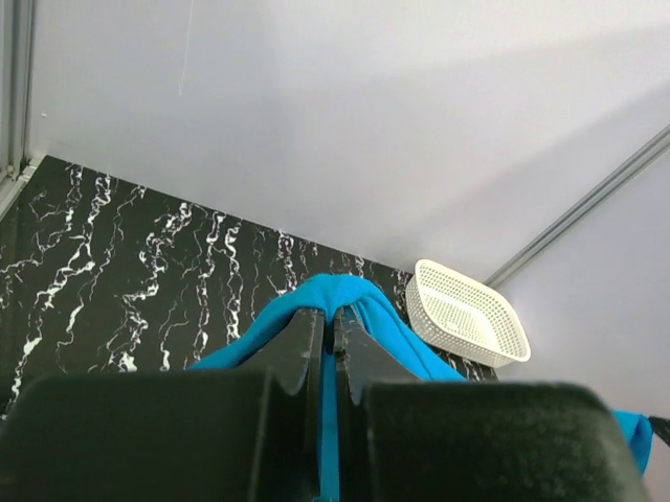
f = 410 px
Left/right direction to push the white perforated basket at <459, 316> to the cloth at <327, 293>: left.
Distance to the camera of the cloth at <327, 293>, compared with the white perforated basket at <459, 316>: closer.
